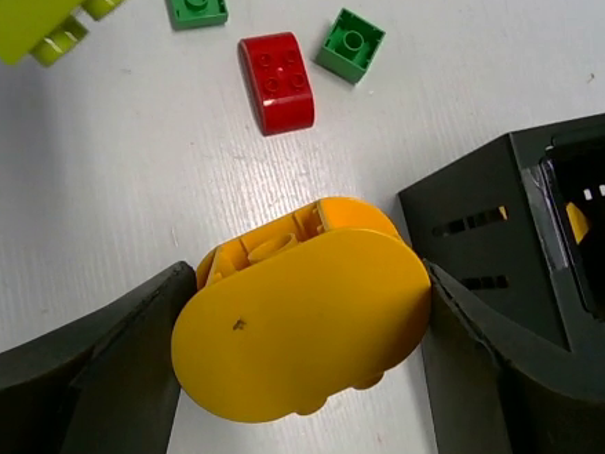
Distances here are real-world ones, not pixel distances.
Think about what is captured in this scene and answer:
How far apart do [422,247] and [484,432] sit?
0.813 ft

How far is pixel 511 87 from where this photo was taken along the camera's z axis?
1.234 feet

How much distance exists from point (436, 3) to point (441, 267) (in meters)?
0.19

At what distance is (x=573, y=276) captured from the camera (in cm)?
21.8

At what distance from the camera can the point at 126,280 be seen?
1.013 ft

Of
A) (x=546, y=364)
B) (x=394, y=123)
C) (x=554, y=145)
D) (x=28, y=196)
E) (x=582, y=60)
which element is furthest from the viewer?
(x=582, y=60)

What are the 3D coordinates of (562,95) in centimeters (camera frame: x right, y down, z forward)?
(19.2, -9.6, 38.4)

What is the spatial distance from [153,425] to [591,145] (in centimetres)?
22.1

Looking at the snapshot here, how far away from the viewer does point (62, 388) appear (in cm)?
7.7

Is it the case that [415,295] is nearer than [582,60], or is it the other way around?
[415,295]

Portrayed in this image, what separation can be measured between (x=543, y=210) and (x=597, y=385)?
166 millimetres

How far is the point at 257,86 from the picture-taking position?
1.053 feet

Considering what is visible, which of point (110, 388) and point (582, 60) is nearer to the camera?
point (110, 388)

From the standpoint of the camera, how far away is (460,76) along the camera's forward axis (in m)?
0.37

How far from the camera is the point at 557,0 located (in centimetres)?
39.5

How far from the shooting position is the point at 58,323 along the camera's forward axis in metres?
0.30

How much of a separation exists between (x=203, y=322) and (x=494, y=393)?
0.07 metres

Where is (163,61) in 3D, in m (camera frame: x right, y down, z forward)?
(-0.084, -0.101, 0.330)

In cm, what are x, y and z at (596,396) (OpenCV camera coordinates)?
(3.5, 2.0, 6.2)

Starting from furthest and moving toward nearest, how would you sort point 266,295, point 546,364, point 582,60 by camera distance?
point 582,60
point 266,295
point 546,364

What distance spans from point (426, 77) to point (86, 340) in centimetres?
32.1

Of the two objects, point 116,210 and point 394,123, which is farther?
point 394,123

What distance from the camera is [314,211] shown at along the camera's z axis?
140 mm
